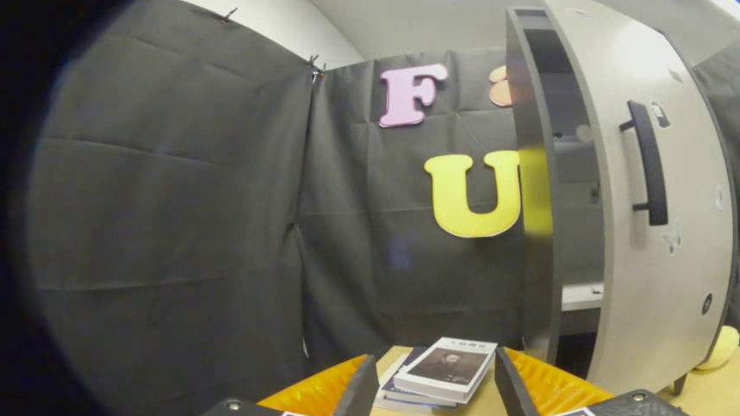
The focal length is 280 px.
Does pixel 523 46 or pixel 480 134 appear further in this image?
pixel 480 134

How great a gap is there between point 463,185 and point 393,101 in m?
0.211

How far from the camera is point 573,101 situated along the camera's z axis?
0.777ft

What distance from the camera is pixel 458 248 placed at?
364mm

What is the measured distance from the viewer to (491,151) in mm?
365

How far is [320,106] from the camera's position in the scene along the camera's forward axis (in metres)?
0.501

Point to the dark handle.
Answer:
(649, 163)

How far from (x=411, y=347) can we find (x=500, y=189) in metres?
0.307

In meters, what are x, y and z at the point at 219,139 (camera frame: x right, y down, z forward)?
(-0.238, -0.118, 0.370)

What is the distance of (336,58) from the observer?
871 mm

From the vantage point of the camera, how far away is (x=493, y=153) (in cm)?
35.8

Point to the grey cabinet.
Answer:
(534,210)

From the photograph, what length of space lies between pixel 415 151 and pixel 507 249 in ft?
0.710

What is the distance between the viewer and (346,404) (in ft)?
0.274

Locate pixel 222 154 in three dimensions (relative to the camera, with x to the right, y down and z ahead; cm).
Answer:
(-23.0, -9.3, 37.4)

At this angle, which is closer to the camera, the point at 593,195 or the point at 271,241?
the point at 593,195

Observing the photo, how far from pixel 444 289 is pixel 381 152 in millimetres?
261

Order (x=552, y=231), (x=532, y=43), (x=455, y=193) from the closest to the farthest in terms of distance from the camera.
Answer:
(x=552, y=231)
(x=532, y=43)
(x=455, y=193)

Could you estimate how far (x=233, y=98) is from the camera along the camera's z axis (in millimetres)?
389
